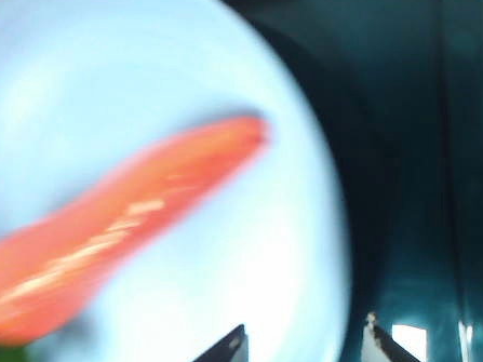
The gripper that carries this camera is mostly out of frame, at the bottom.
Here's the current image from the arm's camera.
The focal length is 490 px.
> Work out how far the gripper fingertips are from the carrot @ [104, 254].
0.101 m.
